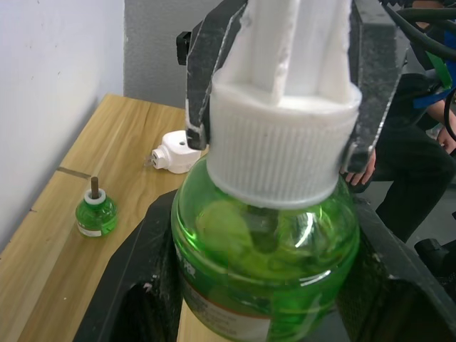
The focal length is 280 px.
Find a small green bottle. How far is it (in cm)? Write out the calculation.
Pixel: (97, 210)
Endpoints: (77, 221), (110, 199)
Span in pixels = √((110 - 77)² + (221 - 199)²) = 40 px
True span ≈ 4.1 cm
Distance from the camera = focal length × true span / span in pixels = 280 × 4.1 / 40 = 28.7 cm
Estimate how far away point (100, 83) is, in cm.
54.6
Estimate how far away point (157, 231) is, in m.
0.065
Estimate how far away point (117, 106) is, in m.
0.512
